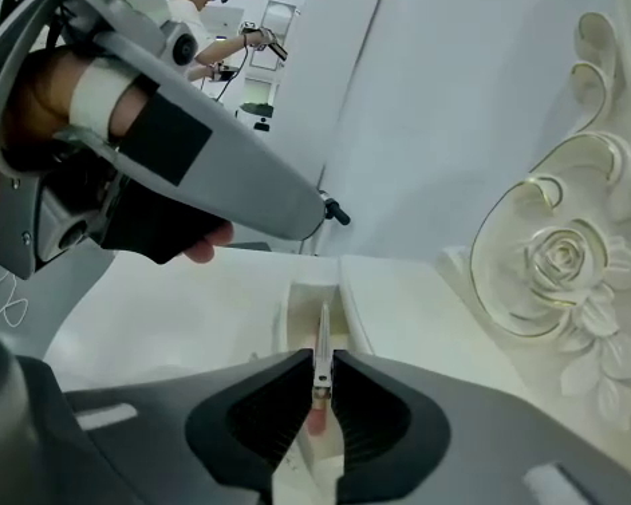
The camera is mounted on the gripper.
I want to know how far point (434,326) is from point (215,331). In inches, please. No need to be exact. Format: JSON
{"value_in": 8}
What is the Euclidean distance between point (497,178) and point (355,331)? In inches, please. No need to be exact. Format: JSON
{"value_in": 9}
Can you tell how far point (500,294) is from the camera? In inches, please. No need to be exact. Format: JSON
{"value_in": 6}
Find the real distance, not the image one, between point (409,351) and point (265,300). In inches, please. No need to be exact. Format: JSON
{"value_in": 7}
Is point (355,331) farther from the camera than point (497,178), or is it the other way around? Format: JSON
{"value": "point (497,178)"}
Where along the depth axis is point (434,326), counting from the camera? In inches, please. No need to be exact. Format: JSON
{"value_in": 6}
